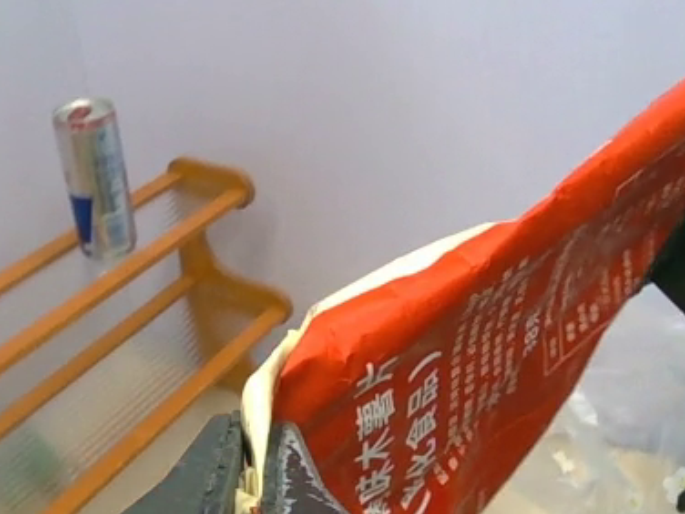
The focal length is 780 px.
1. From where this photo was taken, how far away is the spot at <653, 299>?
29.2 inches
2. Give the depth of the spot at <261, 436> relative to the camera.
5.3 inches
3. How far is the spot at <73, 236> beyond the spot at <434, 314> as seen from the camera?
22.0 inches
